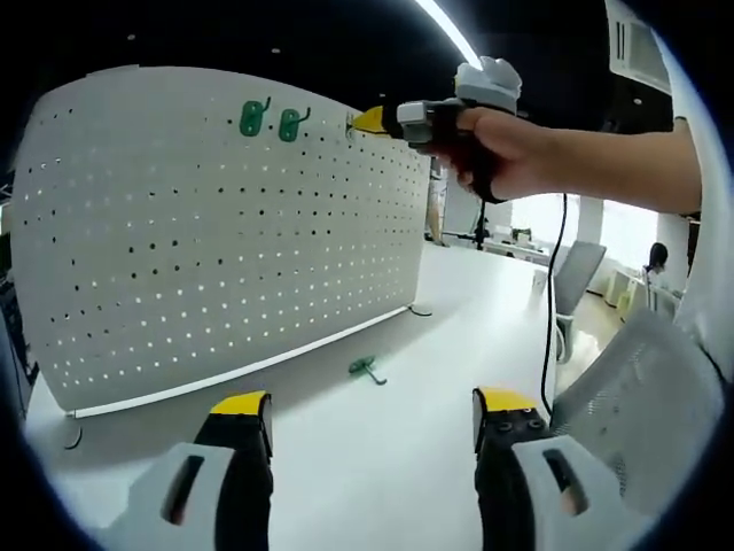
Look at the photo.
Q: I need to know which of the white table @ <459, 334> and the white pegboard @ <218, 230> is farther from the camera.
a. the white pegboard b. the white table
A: b. the white table
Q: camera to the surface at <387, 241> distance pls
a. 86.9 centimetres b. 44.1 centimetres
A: b. 44.1 centimetres
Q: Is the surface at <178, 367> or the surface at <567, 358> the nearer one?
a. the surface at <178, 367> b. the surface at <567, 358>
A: a. the surface at <178, 367>
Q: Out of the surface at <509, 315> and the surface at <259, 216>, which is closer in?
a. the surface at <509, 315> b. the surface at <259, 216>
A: b. the surface at <259, 216>
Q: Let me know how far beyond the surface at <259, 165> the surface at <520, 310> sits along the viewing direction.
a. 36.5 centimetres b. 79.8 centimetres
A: a. 36.5 centimetres
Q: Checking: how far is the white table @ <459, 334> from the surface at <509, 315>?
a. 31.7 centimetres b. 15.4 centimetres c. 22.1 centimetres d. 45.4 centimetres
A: c. 22.1 centimetres
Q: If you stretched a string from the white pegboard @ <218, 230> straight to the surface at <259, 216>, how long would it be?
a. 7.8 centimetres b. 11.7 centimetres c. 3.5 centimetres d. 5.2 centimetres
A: d. 5.2 centimetres
